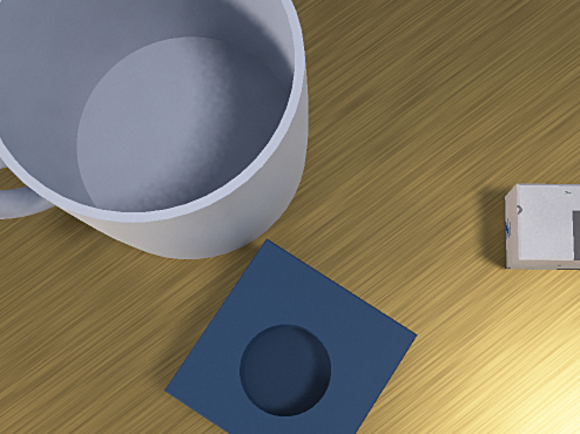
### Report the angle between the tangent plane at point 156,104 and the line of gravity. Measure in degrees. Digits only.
90

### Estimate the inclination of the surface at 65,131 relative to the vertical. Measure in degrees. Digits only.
3

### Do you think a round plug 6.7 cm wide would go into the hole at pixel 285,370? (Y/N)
N

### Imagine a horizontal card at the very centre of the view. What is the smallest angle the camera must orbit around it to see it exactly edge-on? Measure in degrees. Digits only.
77

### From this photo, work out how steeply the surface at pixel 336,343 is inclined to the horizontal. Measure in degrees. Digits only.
0

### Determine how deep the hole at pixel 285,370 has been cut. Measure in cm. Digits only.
1.4

